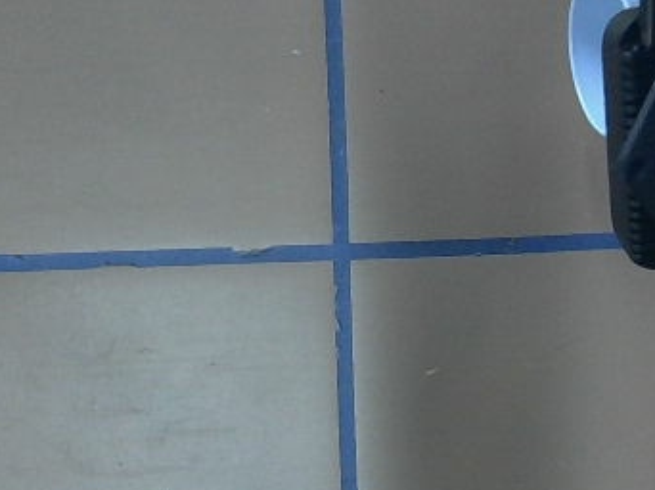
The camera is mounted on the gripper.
Question: Calculate the distance from pixel 56,270 to pixel 575,477. (Unit: inches)
Answer: 13.0 inches

Question: From where this photo was taken, how far away is pixel 246,408 (inches)?
Answer: 20.9 inches

Question: What distance is pixel 608,0 from the camera at (inches)?
Answer: 16.1 inches

Question: From where this photo was taken, how far away is pixel 336,356 (inches)?
Answer: 20.8 inches

Question: What distance is there between pixel 608,0 and pixel 336,356 (inches)?
Answer: 9.7 inches

